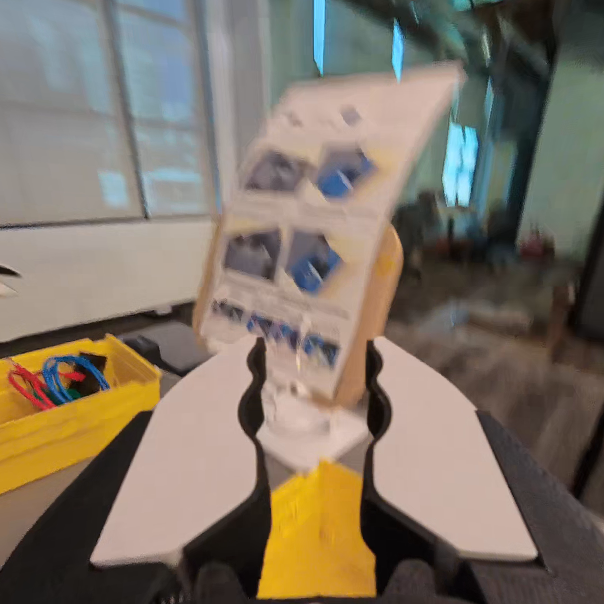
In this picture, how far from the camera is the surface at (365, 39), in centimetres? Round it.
about 492 centimetres

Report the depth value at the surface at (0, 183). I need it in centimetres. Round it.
about 265 centimetres

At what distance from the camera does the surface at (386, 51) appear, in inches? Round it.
about 206 inches

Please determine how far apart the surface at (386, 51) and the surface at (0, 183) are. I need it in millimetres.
about 4545 millimetres

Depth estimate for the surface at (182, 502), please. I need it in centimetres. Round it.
about 7 centimetres

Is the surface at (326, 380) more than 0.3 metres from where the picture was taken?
yes

